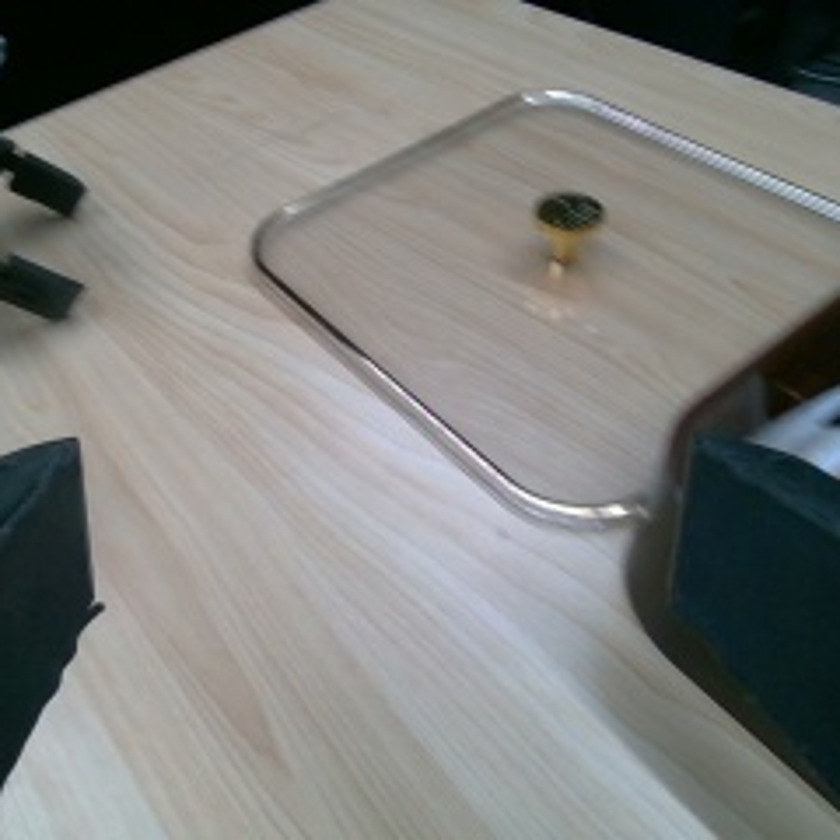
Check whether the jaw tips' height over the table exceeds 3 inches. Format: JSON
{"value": true}

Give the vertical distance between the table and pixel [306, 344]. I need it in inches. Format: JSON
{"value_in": 0.0}

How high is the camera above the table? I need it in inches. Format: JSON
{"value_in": 9.7}

